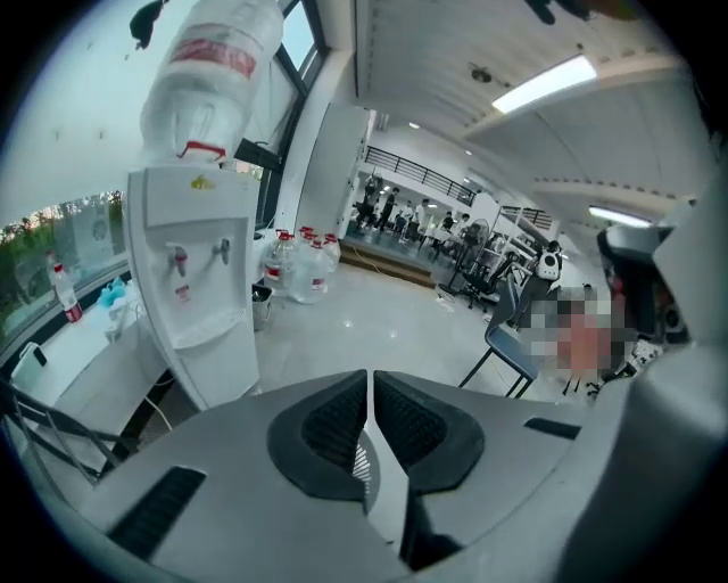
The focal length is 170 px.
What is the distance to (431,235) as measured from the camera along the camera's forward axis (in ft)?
13.783

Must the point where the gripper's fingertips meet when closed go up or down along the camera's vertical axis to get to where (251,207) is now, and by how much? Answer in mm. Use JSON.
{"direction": "up", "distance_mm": 258}

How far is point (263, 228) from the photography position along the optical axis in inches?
59.86

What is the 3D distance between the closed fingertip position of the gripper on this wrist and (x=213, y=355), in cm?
55.2

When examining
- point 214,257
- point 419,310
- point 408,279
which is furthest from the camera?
point 408,279

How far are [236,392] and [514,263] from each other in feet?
13.572

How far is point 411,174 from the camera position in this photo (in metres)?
5.476

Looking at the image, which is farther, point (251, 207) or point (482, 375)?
point (482, 375)

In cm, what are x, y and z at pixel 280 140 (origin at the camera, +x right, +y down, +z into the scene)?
(-81.9, -140.1, 119.4)

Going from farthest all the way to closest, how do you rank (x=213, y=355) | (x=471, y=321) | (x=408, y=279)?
(x=408, y=279) → (x=471, y=321) → (x=213, y=355)

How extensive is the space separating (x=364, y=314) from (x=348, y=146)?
1.625 m

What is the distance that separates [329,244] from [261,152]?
3.207 feet

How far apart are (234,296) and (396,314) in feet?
4.689

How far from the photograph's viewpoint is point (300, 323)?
1.121m

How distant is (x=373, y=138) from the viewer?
520.8 cm

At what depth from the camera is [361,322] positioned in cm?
136.9

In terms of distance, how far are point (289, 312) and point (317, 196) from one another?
117.1 cm

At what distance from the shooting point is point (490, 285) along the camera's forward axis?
8.889ft

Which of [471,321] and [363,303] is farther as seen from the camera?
[471,321]

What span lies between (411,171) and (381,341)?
21.164ft

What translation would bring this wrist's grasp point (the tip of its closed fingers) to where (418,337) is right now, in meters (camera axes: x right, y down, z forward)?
(0.432, 0.364, 1.336)

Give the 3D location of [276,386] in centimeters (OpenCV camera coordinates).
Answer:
(-42.7, 45.3, 68.8)

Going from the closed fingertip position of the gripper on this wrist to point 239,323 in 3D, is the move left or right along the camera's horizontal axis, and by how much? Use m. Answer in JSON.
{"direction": "left", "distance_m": 0.406}

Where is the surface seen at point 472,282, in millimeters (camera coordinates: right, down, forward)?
(1870, -131, 2789)

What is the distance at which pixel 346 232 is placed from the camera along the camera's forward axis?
10.280 feet

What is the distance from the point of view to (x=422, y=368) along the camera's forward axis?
112.5cm

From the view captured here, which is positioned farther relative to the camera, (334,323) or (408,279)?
(408,279)
